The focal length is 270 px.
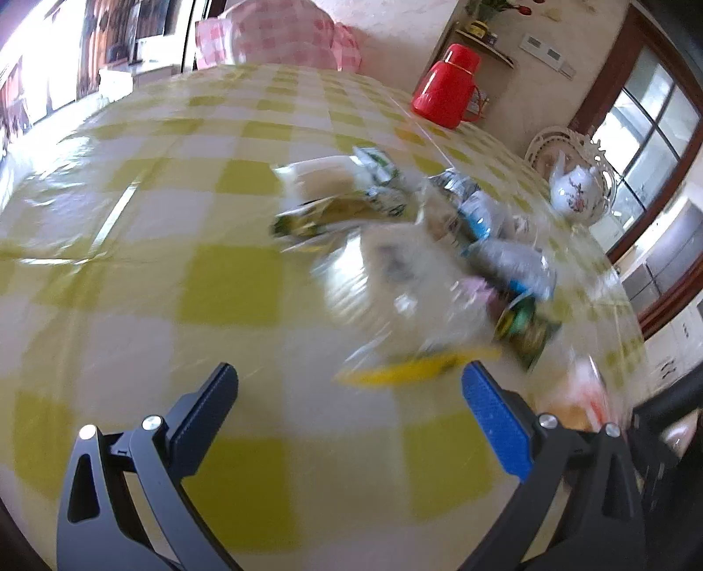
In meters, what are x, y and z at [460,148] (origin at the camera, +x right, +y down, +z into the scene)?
(0.234, -0.303, 0.490)

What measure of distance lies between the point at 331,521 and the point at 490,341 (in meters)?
0.158

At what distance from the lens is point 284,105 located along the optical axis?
0.341 m

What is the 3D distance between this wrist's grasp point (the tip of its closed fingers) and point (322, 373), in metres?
0.016

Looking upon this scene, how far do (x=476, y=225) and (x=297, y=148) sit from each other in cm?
19.8

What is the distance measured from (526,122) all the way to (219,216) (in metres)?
1.575

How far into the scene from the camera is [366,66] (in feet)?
3.331

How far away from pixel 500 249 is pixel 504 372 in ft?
0.316

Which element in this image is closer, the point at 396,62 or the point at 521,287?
the point at 521,287

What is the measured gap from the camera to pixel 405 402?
13.5 cm

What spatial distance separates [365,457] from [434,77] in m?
0.743

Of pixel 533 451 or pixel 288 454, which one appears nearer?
pixel 533 451

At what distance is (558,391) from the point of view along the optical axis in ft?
0.576

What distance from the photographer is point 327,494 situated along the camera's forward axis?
9.5cm

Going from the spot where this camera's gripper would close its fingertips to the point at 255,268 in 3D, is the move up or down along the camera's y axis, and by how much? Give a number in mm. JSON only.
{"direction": "up", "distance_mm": 48}

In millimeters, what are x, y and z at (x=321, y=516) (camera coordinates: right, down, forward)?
(-13, 100, 88)

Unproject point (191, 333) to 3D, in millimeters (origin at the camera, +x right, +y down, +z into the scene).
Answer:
(-80, 22, 119)

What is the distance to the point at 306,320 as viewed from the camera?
145mm

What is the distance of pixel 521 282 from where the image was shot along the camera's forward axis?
0.579 ft

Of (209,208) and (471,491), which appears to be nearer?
(471,491)

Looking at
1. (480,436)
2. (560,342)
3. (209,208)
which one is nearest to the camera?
(480,436)

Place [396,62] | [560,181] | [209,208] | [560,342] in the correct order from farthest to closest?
[396,62], [560,181], [560,342], [209,208]

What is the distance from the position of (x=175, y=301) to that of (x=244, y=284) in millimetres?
41

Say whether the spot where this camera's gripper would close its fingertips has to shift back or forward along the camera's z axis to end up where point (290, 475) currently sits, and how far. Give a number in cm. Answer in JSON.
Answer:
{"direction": "back", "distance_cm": 3.5}

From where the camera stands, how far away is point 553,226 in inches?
17.08

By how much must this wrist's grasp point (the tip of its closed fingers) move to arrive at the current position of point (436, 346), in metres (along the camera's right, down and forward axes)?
(0.053, 0.000, 0.029)

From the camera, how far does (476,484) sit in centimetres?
11.3
